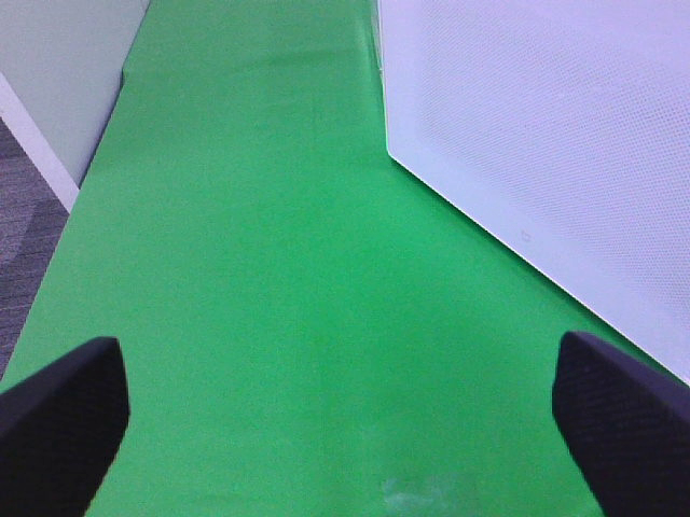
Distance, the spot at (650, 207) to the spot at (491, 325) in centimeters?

approximately 14.5 cm

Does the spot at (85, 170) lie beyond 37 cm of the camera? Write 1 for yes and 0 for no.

1

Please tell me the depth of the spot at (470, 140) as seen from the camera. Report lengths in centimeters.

approximately 42.3 cm

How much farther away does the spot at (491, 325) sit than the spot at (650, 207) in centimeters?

approximately 9.8 cm

